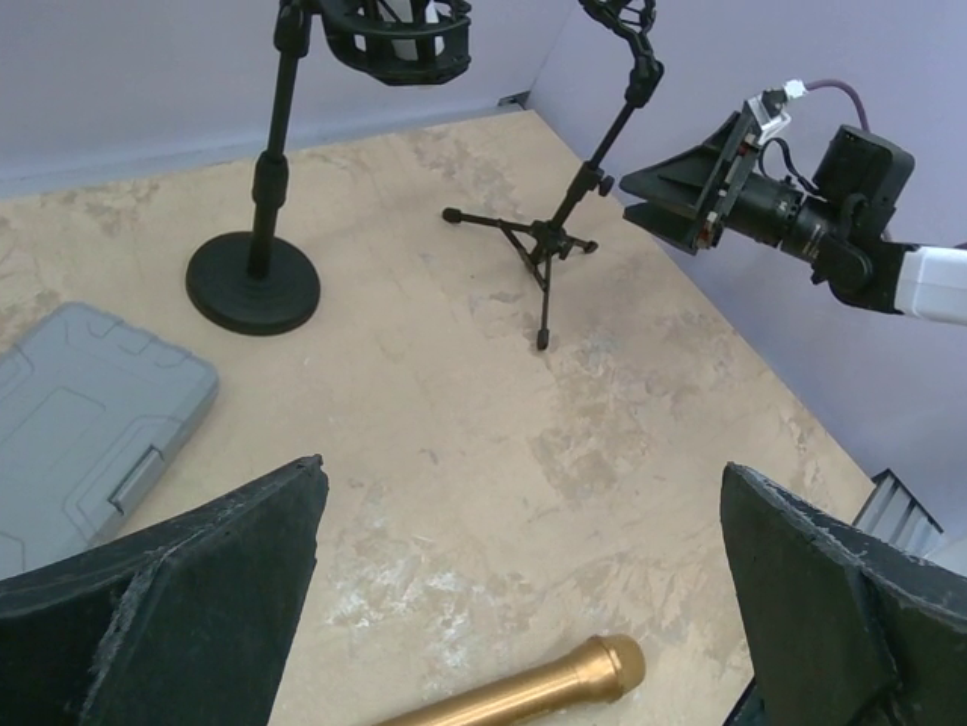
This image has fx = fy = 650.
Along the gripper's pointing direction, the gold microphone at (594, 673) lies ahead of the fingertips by 71 millimetres.
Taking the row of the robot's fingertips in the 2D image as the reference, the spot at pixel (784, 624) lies below it.
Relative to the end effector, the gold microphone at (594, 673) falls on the right.
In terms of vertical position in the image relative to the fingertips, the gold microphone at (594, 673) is further down.
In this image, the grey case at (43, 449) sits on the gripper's left.
